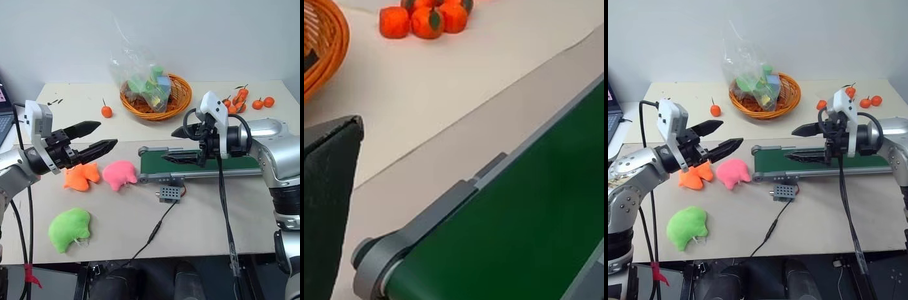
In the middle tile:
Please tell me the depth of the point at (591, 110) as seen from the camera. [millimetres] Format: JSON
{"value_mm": 407}
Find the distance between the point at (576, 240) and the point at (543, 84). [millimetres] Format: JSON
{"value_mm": 299}
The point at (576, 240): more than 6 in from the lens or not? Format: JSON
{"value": true}
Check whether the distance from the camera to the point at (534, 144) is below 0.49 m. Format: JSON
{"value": true}
